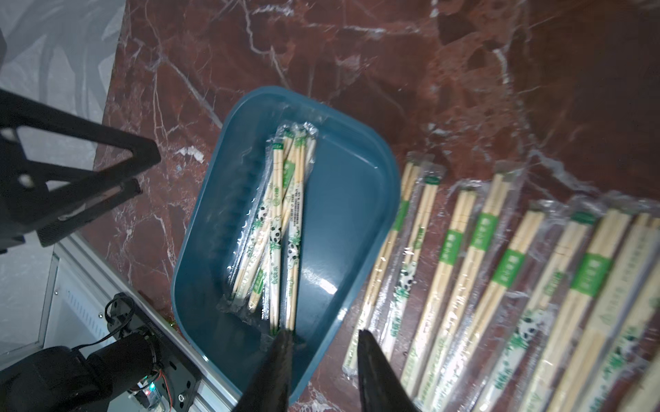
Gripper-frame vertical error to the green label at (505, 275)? down 1.5 inches
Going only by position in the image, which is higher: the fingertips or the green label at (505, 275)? the green label at (505, 275)
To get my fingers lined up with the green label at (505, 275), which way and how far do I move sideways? right 5.6 inches
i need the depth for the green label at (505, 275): approx. 7.2 inches
